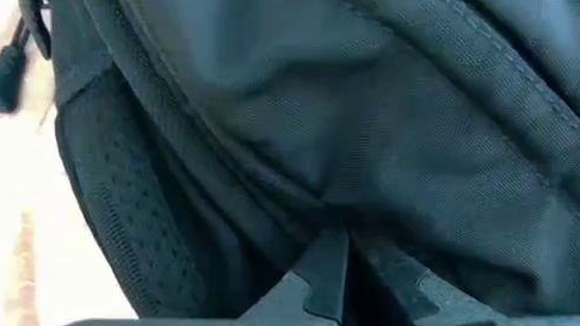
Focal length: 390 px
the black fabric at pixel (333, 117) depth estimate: 9.3 centimetres.
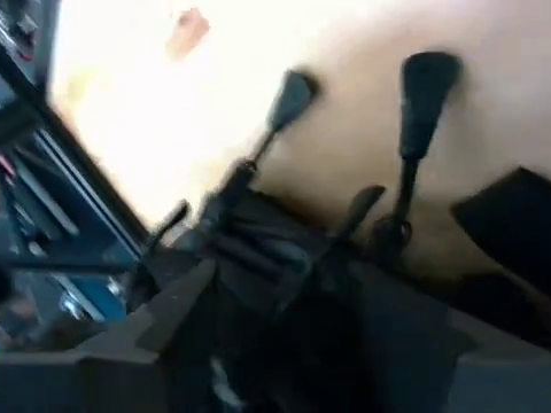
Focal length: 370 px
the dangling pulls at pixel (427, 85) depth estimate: 10.7 centimetres.
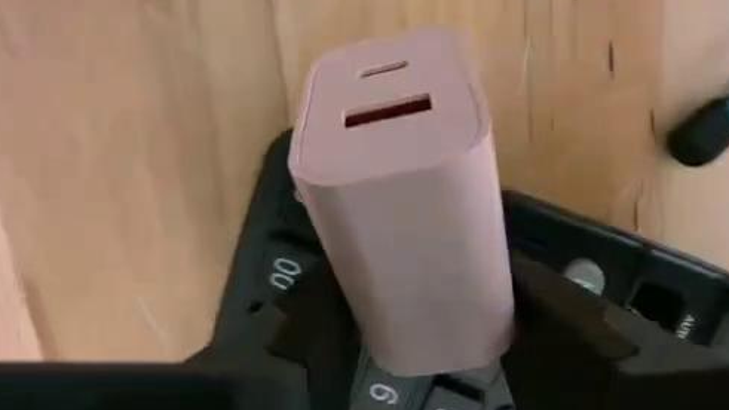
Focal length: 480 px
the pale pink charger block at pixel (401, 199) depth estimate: 5.9 centimetres.
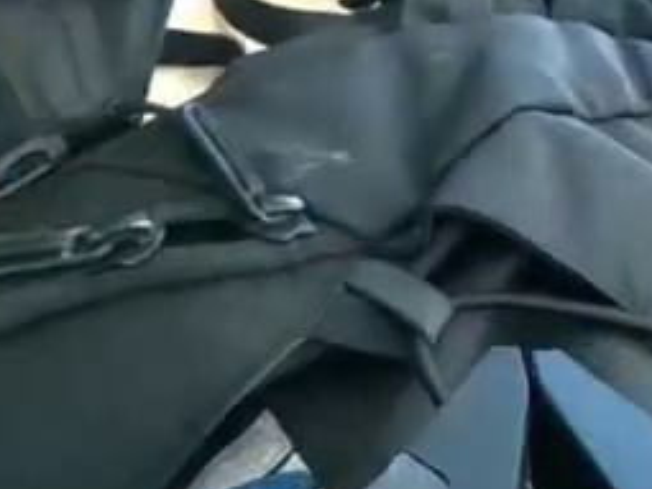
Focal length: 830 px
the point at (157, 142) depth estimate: 20.3 centimetres.
